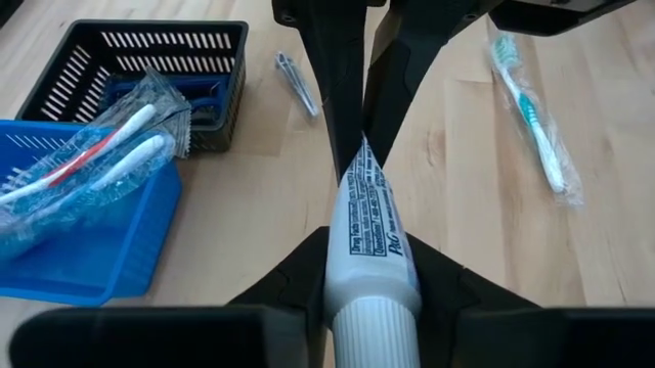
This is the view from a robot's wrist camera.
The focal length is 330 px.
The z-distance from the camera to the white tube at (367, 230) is 8.1 cm.
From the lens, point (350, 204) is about 9.1 cm away.
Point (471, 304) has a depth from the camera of 5.9 cm.
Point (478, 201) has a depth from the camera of 25.6 cm.
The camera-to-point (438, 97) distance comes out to 30.2 cm.
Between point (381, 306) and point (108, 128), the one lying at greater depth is point (108, 128).
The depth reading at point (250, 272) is 23.6 cm.
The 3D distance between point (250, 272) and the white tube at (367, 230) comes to 17.6 cm.
